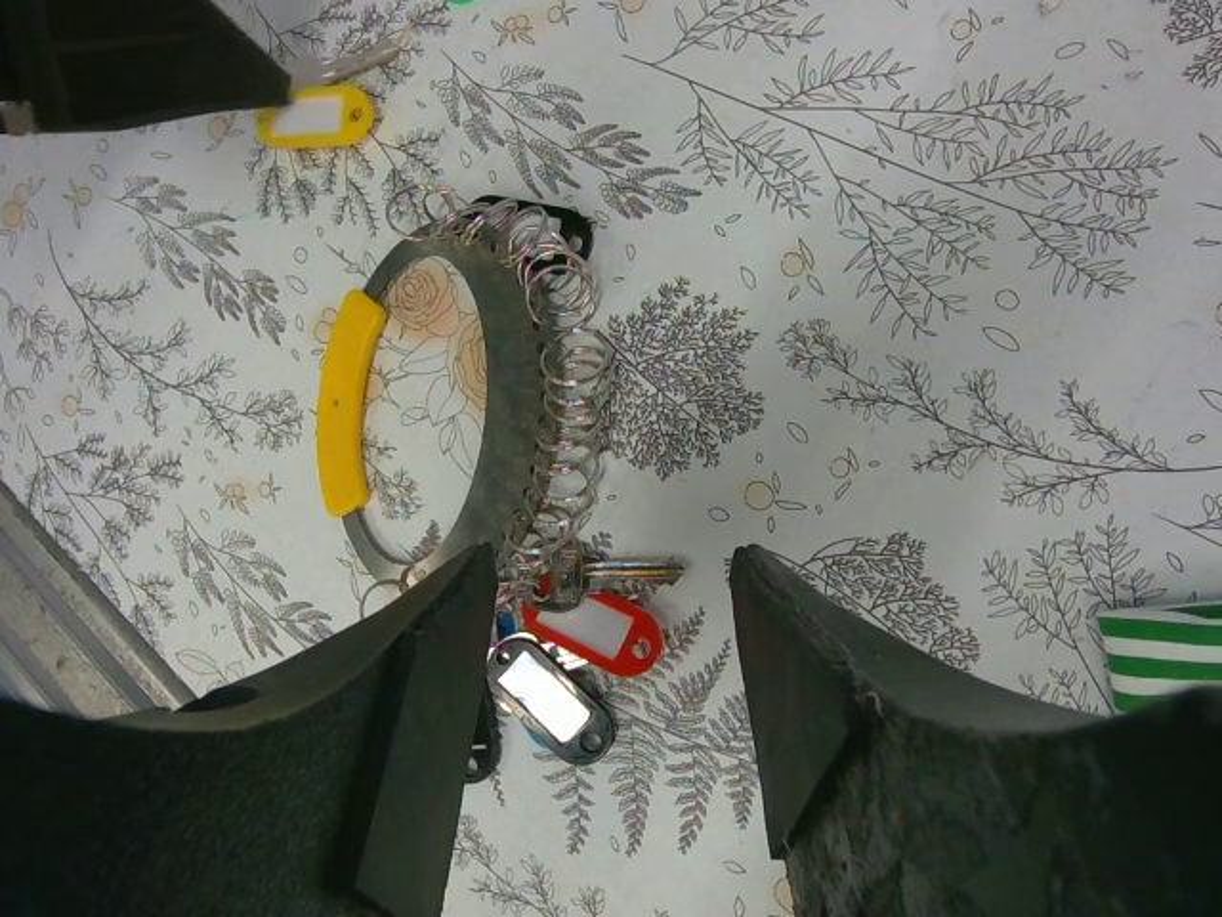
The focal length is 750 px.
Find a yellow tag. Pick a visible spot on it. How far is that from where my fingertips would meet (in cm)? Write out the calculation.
Where the fingertips would meet: at (614, 560), depth: about 14.9 cm
Yellow tag: at (329, 115), depth: about 27.2 cm
Ahead = object depth - fingertip depth = 27.2 - 14.9 = 12.3 cm
Right of the fingertips: about -10.5 cm
Down from the fingertips: about -14.8 cm
Straight-line distance = sqrt(ahead^2 + right^2 + down^2) = sqrt(12.3^2 + (-10.5)^2 + (-14.8)^2) = 21.9 cm
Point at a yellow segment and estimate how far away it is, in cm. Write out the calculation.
Pixel: (363, 319)
Edges: (337, 515), (359, 290)
Size in the image = sqrt((359 - 337)^2 + (515 - 290)^2) = 226 px
Actual size: about 8.1 cm
Distance from the camera = focal length * actual size / size in the image = 750 * 8.1 / 226 = 26.9 cm
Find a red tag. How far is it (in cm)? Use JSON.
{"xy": [638, 650], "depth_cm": 23.5}
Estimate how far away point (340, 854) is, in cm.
7.0
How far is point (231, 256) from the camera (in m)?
0.293
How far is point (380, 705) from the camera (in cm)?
8.0
